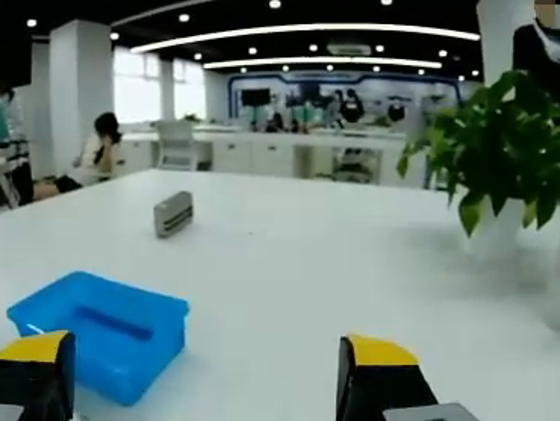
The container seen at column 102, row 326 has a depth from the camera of 31.1 cm.
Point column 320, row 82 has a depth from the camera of 533.0 cm.
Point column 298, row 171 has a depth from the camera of 305.6 cm.
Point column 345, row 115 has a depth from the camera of 528.5 cm.
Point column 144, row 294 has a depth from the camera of 31.3 cm.
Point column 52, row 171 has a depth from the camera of 391.6 cm.
